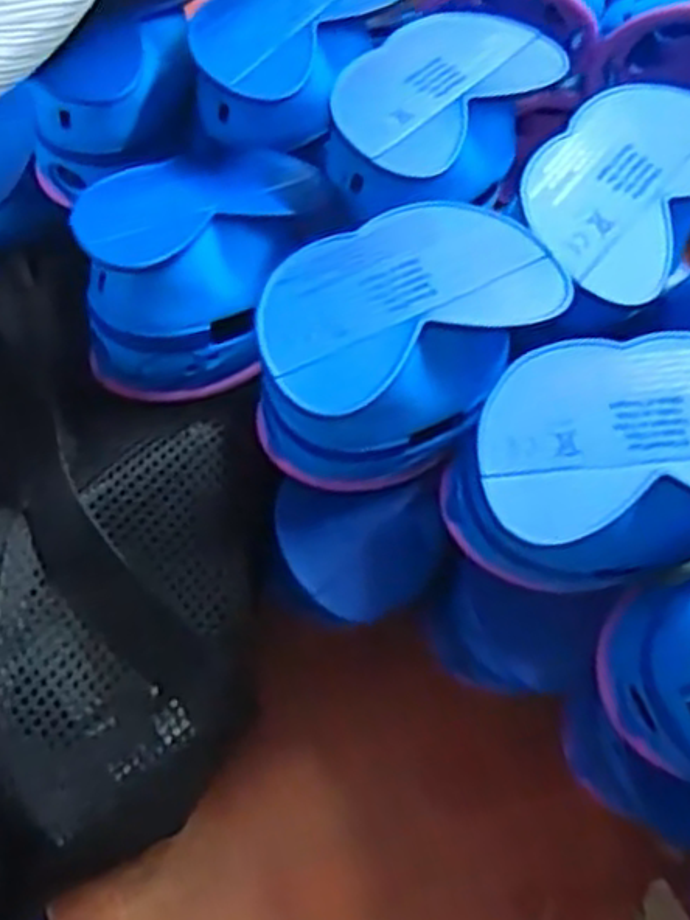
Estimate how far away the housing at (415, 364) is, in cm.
33.9
